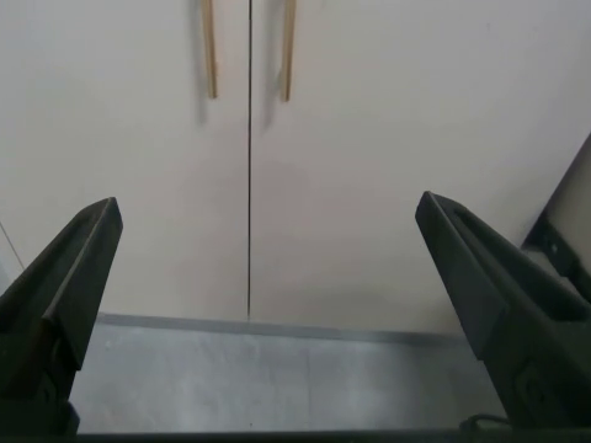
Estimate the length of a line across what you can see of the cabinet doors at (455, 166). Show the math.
Actual span ≈ 41.2 cm
Edges: (251, 166), (568, 166)
Span in pixels = 568 - 251 = 317 px
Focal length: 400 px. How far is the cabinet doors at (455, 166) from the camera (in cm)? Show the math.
Distance = focal length · actual span / span in pixels = 400 · 41.2 / 317 = 52.0 cm
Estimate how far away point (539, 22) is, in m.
0.407
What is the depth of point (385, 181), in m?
0.552
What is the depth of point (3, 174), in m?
0.587
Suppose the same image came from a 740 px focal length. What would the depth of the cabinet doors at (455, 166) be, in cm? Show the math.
Distance = focal length · actual span / span in pixels = 740 · 41.2 / 317 = 96.2 cm
